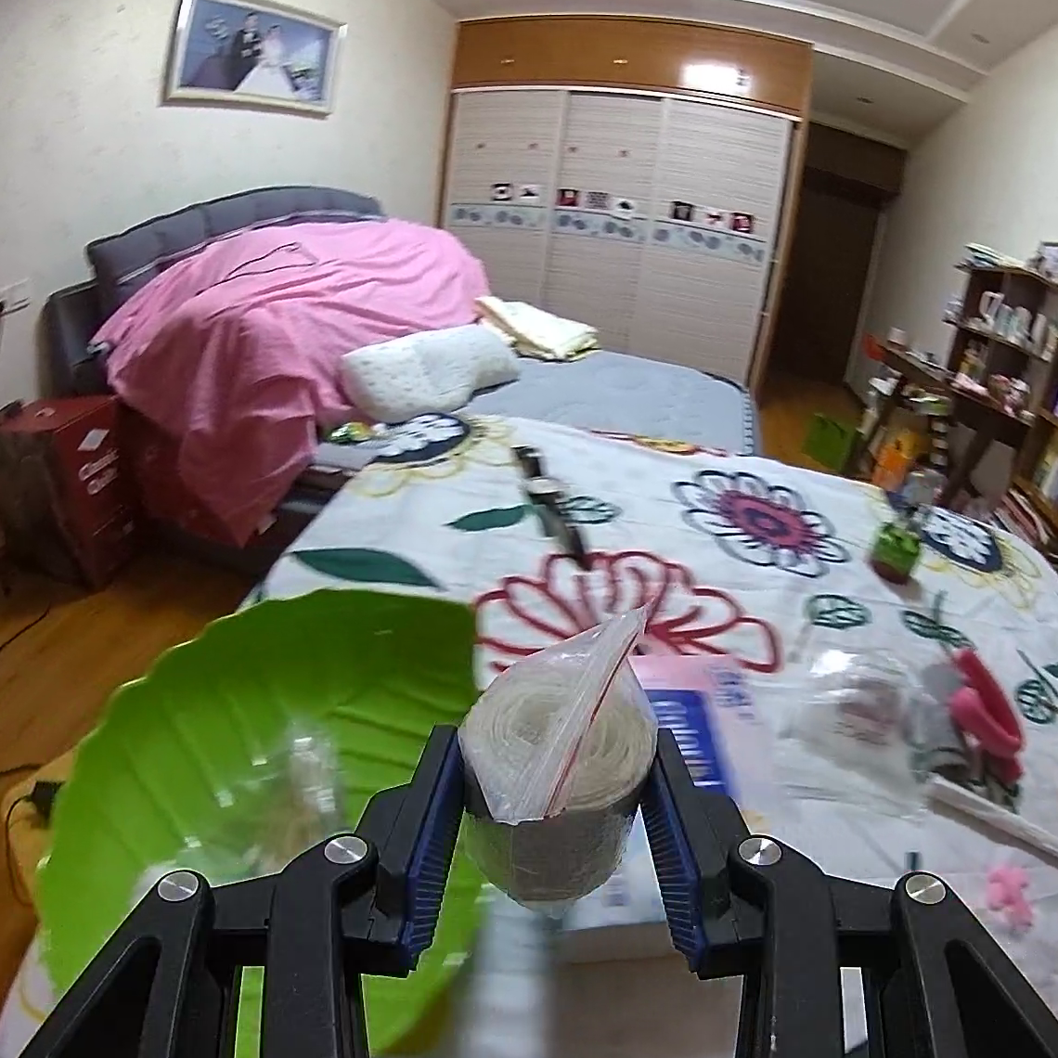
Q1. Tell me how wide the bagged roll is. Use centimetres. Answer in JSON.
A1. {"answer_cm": 3.4}

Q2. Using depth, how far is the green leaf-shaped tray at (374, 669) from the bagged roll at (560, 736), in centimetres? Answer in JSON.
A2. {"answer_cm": 19.6}

